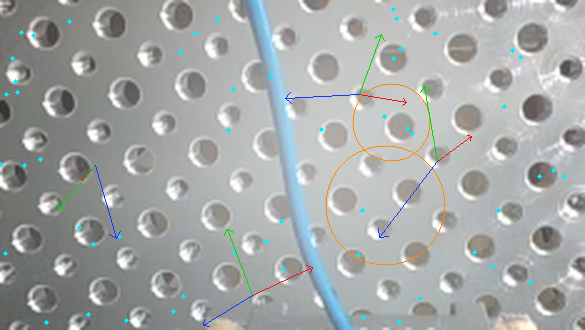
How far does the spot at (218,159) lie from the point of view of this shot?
Roughly 0.228 meters.
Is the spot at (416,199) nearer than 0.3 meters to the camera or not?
Yes.
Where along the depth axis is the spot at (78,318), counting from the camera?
Roughly 0.245 meters.
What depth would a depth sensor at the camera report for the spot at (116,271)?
Roughly 0.239 meters.
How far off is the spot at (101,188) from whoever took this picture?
Roughly 0.235 meters.
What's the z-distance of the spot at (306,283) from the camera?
Roughly 0.228 meters.
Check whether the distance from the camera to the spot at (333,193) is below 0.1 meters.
No.
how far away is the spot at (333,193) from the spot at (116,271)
Roughly 0.073 meters.
